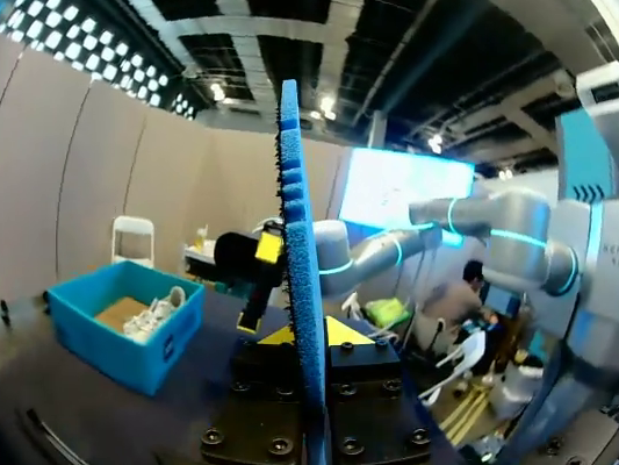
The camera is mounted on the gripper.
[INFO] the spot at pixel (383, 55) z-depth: 3.647 m.
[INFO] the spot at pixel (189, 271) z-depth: 1.826 m.
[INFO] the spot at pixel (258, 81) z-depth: 5.310 m.
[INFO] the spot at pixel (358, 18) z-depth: 2.888 m.
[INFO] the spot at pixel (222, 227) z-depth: 2.493 m.
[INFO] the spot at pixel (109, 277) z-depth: 0.546 m.
